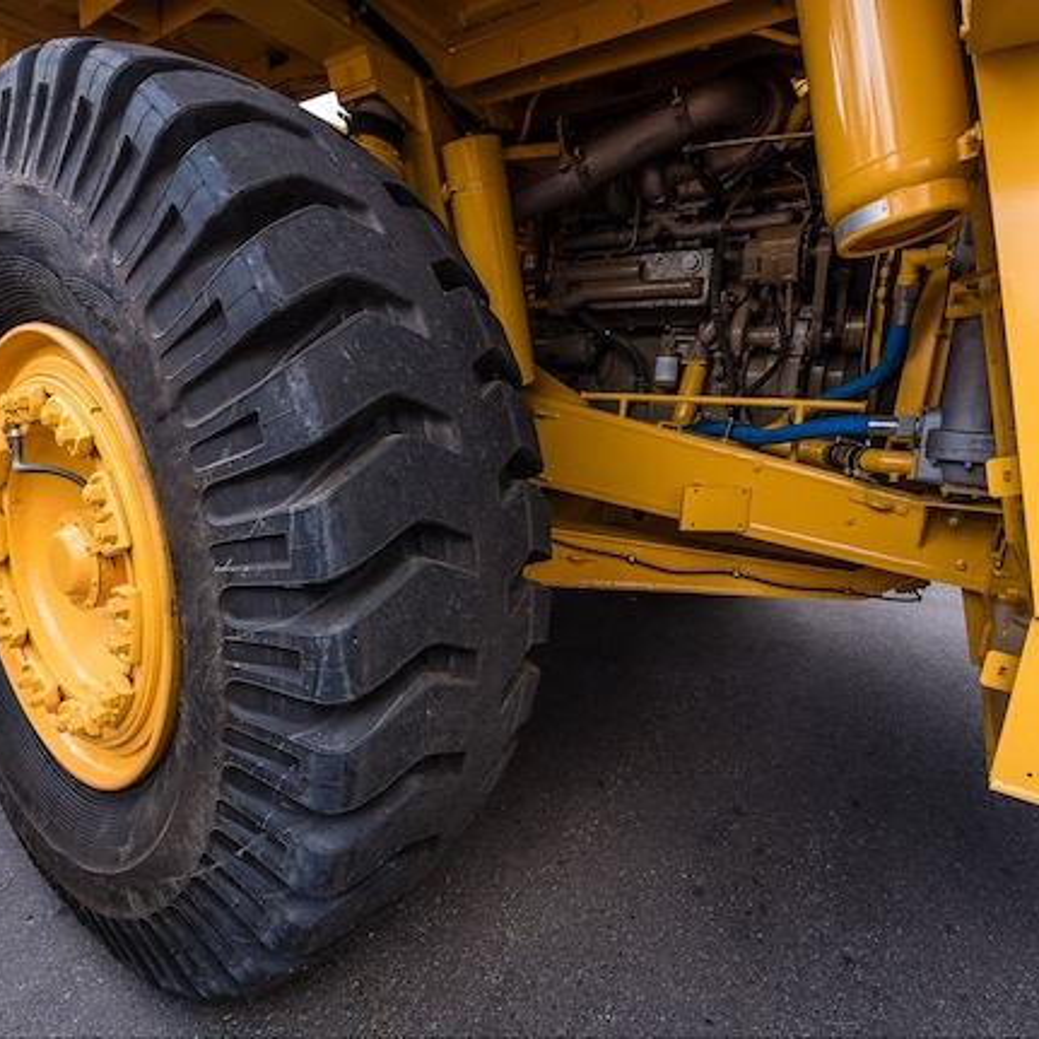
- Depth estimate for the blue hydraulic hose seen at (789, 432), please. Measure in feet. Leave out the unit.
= 8.6
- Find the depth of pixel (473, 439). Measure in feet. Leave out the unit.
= 5.5
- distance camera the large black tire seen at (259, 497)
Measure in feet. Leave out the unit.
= 5.0
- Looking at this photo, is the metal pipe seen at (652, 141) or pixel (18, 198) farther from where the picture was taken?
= metal pipe seen at (652, 141)
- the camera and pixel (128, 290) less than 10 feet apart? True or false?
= true
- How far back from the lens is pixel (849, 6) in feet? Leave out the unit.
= 5.4
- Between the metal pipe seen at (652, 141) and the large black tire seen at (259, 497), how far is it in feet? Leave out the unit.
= 6.2
